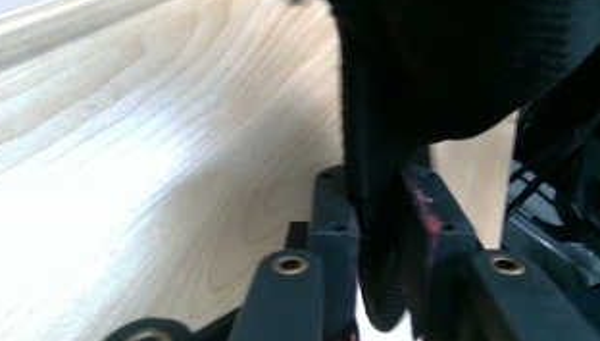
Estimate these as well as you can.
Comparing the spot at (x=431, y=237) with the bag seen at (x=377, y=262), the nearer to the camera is the spot at (x=431, y=237).
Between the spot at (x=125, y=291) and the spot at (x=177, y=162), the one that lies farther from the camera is the spot at (x=177, y=162).
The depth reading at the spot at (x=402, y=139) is 4.2 in.
